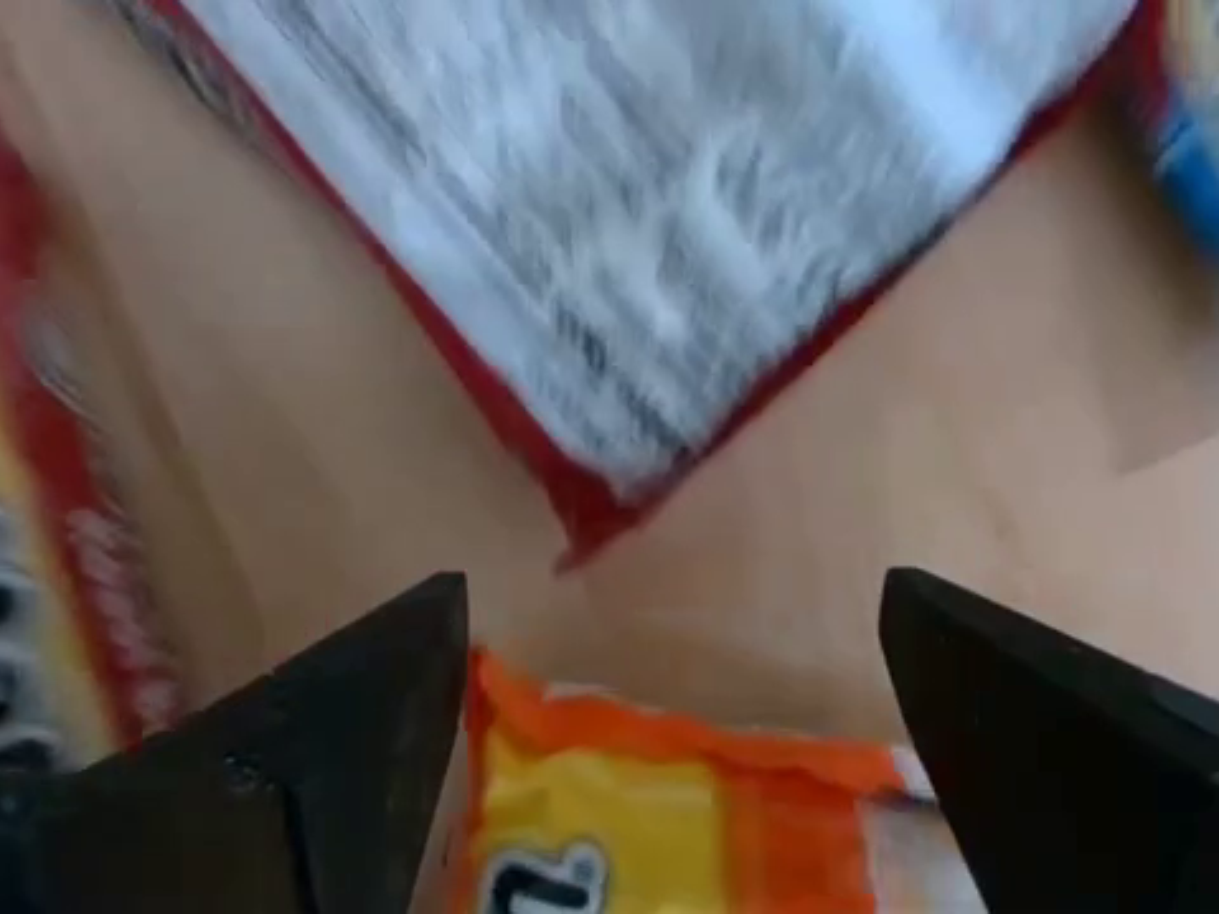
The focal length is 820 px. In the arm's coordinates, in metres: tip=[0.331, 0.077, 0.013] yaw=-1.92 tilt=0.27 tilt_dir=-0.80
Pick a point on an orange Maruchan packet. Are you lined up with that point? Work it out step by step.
Orange Maruchan packet: pixel (648, 813)
Going straight down, the gripper lands at: (643, 563)
Offset right in the picture ≈ -0.005 m
Offset up in the picture ≈ -0.025 m
Picture right, in the arm's axes = (cos(yaw), sin(yaw)) = (cos(-1.92), sin(-1.92)) = (-0.342, -0.940)
Picture up, in the arm's axes = (-sin(yaw), cos(yaw)) = (0.940, -0.342)
Move = offset right × picture right + offset up × picture up = -0.005 × (-0.342, -0.940) + (-0.025) × (0.940, -0.342) = (-0.022, 0.013) m
New position = tip + move = (0.331, 0.077) + (-0.022, 0.013) = (0.309, 0.090) m
Length of the move = √((-0.022)² + 0.013²) = 0.026 m
Lined up (within 0.02 m)? 0.026 ≥ 0.02, so no
